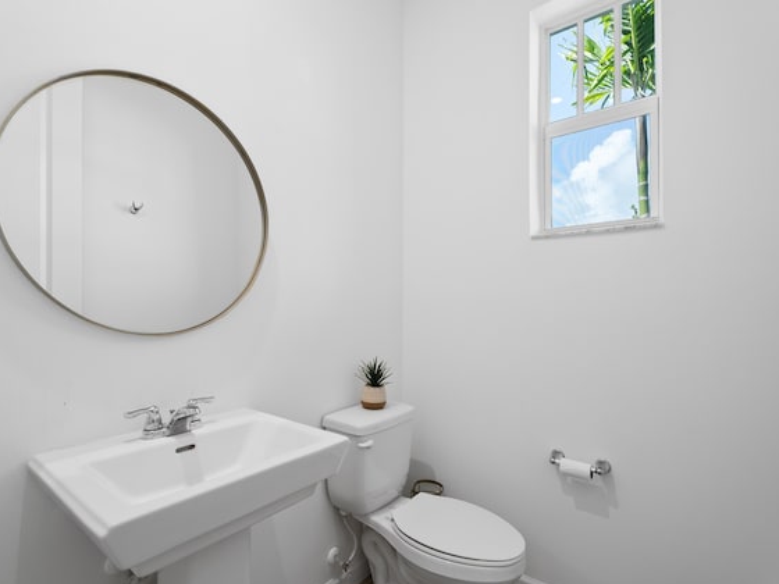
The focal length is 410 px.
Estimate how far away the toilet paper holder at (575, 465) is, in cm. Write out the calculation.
Edges: (548, 458), (610, 472)
True size ≈ 22.4 cm
Size in pixels = √((610 − 548)² + (472 − 458)²) = 64 px
Depth = focal length × true size / size in pixels = 410 × 22.4 / 64 = 143.5 cm
